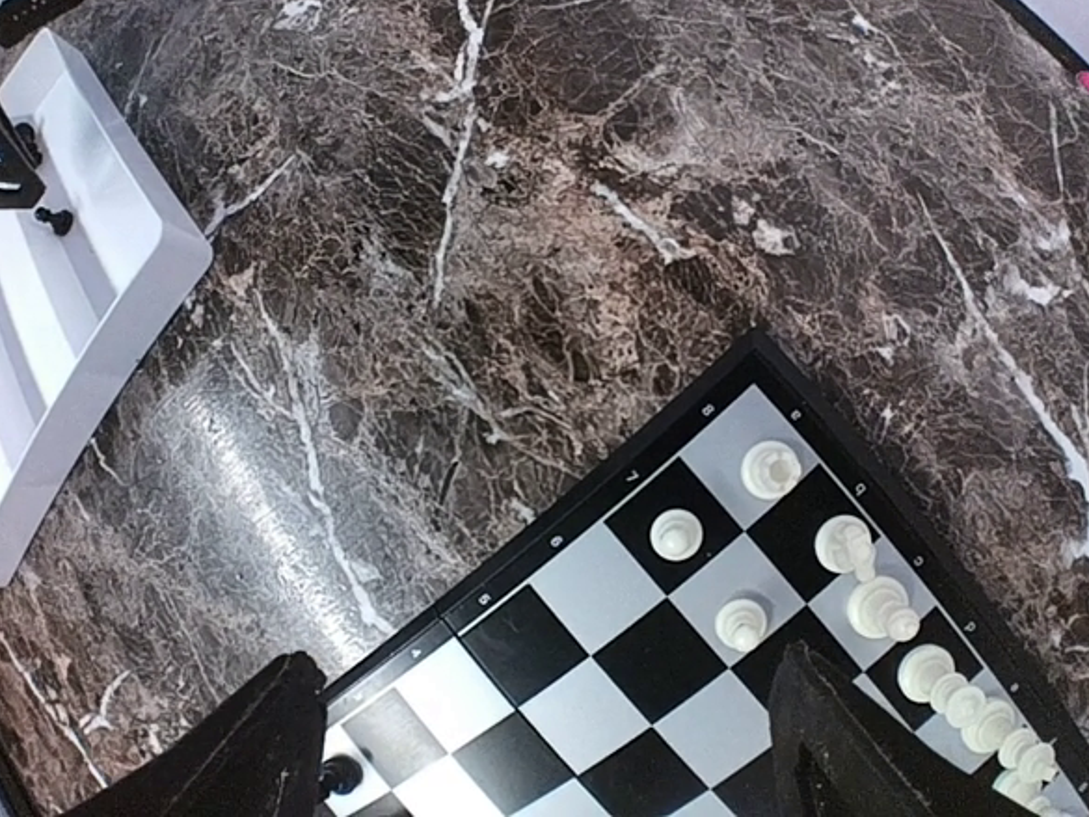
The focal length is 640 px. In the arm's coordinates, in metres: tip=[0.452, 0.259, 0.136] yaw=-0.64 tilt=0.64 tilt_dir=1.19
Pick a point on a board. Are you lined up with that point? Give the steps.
Board: at (572, 685)
Spot straight below the gripper: (611, 590)
Error right in the image ≈ -0.013 m
Error up in the image ≈ -0.033 m
Image right, in the arm's axes = (cos(yaw), sin(yaw)) = (cos(-0.64), sin(-0.64)) = (0.802, -0.597)
Image up, in the arm's axes = (-sin(yaw), cos(yaw)) = (0.597, 0.802)
Move = error right * image right + error up * image up = -0.013 * (0.802, -0.597) + (-0.033) * (0.597, 0.802) = (-0.030, -0.019) m
Goal = tip + move = (0.452, 0.259) + (-0.030, -0.019) = (0.422, 0.240) m
Distance to move = sqrt((-0.030)^2 + (-0.019)^2) = 0.036 m
Lined up (within 0.02 m)? 0.036 >= 0.02, so no
